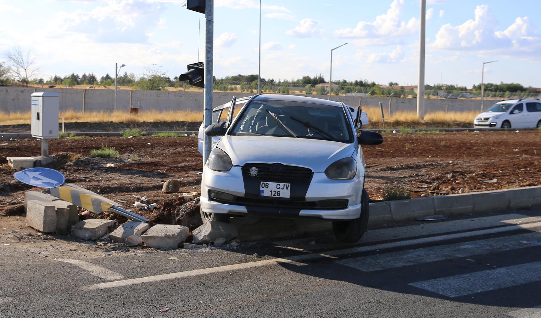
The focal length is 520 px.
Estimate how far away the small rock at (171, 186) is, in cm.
930.5
